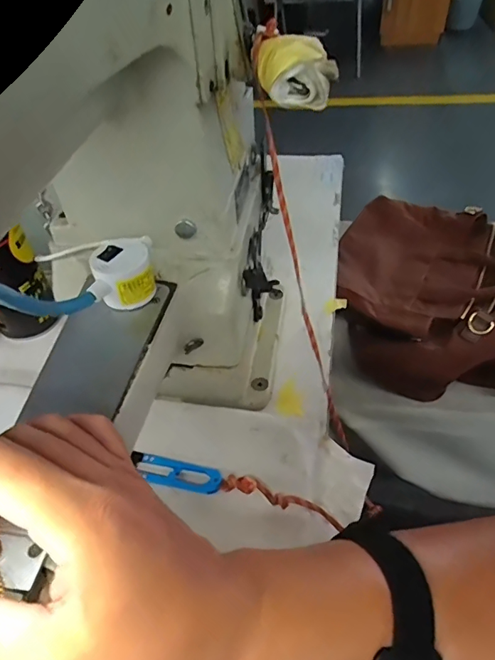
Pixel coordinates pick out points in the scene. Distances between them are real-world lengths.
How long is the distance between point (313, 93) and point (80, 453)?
0.213 meters

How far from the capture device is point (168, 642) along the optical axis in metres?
0.167

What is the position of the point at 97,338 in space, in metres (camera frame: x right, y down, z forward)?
(-0.093, 0.006, 0.293)

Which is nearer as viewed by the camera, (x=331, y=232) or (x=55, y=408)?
(x=55, y=408)

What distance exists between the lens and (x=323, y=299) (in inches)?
20.86

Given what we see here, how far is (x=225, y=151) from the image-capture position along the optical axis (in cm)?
32.4

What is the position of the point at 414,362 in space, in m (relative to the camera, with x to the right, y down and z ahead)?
(0.221, 0.043, 0.622)

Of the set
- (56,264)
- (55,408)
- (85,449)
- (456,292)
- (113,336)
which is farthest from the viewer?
(456,292)

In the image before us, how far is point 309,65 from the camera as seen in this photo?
0.240 meters

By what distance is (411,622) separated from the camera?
0.217m

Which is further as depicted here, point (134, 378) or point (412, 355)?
point (412, 355)

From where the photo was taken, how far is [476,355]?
588 millimetres

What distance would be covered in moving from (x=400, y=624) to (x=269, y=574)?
65 mm

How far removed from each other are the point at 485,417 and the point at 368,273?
10.29 inches

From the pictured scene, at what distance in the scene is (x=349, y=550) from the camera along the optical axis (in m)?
0.234

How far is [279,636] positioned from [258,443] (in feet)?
0.624

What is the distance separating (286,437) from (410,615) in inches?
6.89

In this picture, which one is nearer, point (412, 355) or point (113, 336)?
point (113, 336)

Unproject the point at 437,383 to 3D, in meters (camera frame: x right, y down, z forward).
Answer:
(0.253, 0.072, 0.630)

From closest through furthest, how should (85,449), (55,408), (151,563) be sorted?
(151,563), (85,449), (55,408)

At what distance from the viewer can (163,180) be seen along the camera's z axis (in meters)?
0.297

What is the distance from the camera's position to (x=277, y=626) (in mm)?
197

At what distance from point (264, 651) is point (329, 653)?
1.25 inches
